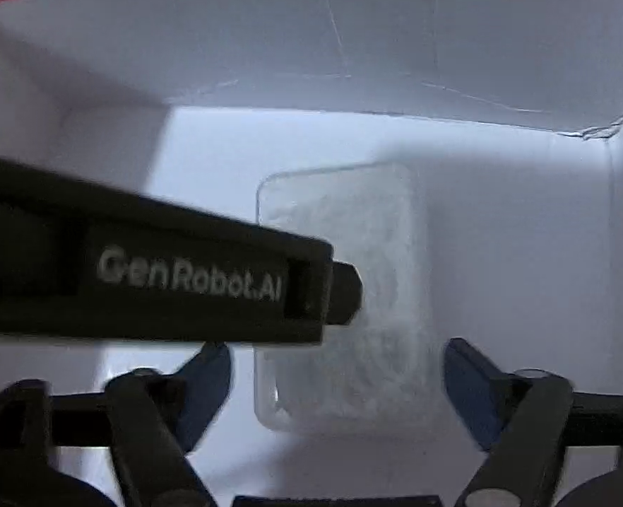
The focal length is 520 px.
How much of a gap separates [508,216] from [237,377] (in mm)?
118

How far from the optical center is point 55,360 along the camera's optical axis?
21.7 centimetres

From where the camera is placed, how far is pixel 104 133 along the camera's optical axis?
244 mm

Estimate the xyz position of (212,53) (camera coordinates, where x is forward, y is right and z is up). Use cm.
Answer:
(18.6, -3.8, 7.5)

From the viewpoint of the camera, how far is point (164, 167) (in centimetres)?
23.0

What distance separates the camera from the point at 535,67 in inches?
6.17

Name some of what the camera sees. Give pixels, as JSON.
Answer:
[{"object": "clear plastic case", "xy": [384, 331]}]

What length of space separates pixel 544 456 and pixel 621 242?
0.416 feet

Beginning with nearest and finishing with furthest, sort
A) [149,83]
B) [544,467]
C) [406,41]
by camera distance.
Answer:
[544,467] < [406,41] < [149,83]

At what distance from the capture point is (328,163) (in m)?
0.209

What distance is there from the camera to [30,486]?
0.057 m

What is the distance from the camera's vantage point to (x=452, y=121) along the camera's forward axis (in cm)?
19.9

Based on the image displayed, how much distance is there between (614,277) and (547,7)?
9.6 cm

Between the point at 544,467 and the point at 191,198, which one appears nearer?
the point at 544,467

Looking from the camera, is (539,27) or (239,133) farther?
(239,133)

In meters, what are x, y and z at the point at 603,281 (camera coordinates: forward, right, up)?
(0.166, 0.103, -0.011)

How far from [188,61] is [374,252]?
0.109 meters

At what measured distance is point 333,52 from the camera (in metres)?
0.174
